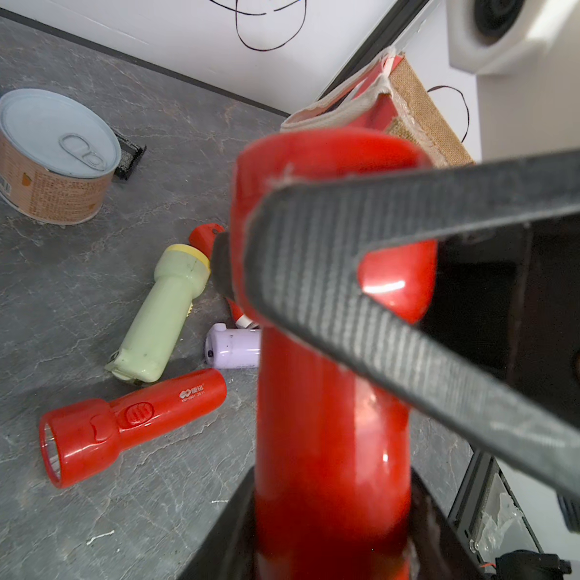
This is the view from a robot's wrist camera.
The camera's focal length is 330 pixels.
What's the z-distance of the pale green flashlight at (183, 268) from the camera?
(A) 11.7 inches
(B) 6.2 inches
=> (A)
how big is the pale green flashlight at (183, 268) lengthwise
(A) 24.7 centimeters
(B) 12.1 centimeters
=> (B)
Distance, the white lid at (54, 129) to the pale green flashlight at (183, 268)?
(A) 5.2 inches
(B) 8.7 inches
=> (A)
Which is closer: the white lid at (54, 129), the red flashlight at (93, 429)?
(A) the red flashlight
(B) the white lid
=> (A)
